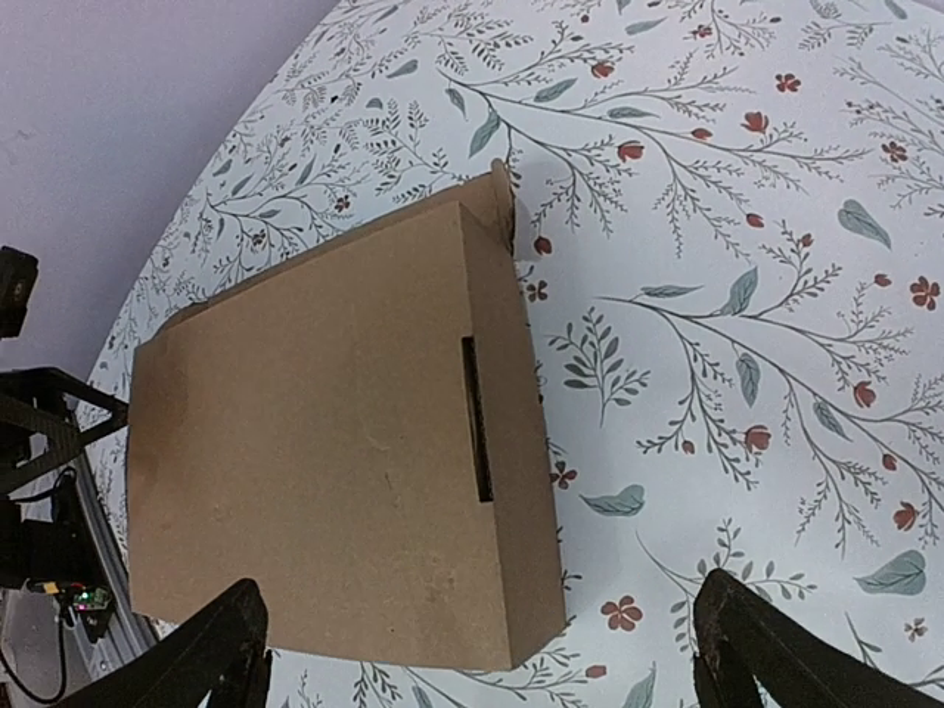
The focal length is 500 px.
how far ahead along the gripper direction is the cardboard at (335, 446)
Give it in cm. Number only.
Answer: 9.9
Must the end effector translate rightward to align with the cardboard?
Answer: No.
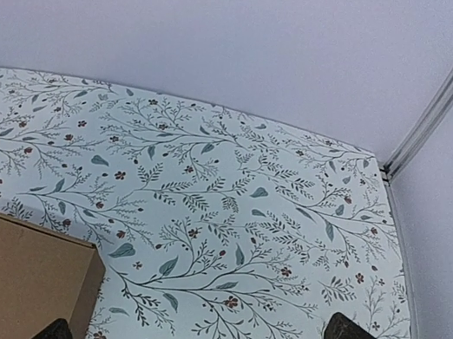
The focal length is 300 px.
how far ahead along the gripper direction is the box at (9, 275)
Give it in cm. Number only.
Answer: 13.3
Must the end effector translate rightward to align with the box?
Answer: No.
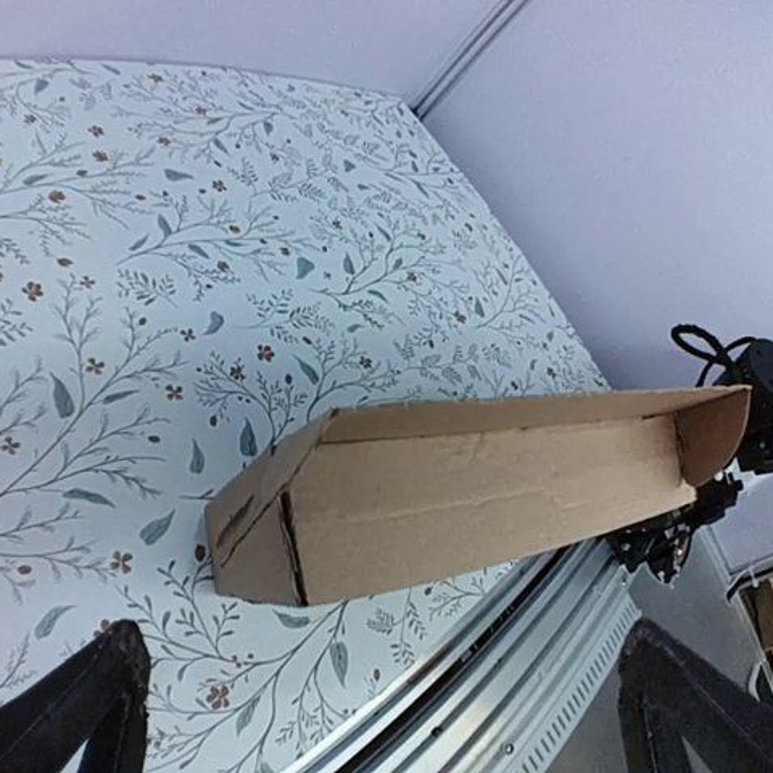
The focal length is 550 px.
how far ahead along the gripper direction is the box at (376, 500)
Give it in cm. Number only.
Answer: 10.2
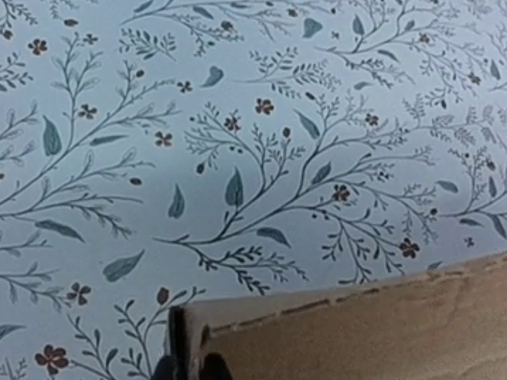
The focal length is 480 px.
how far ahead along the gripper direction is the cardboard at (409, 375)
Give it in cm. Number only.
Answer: 2.8
